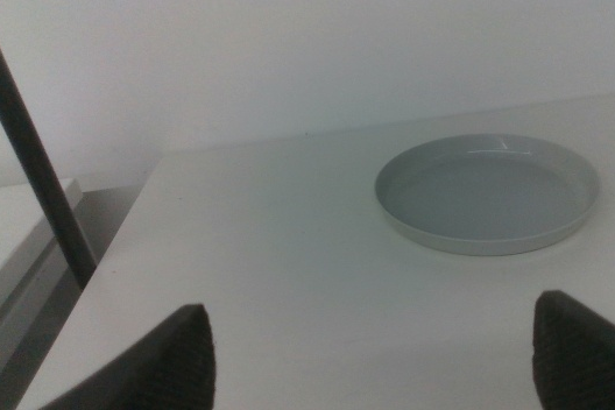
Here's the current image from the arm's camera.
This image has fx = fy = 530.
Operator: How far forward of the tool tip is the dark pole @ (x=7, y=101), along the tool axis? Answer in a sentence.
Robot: The forward distance from the fingertips along the gripper's pointing direction to the dark pole @ (x=7, y=101) is 27 centimeters.
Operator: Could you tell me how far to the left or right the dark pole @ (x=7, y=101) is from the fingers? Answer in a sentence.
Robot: To line the gripper up with the dark pole @ (x=7, y=101), it needs to move 25 centimeters to the left.
